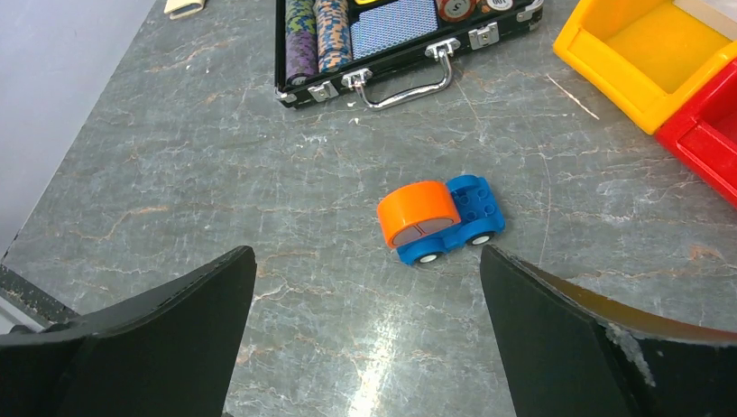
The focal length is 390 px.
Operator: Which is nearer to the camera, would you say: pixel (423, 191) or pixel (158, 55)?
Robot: pixel (423, 191)
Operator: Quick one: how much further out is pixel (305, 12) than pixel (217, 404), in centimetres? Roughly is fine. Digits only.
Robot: 37
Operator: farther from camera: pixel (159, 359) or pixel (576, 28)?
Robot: pixel (576, 28)
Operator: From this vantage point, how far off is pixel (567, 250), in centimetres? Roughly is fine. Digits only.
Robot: 32
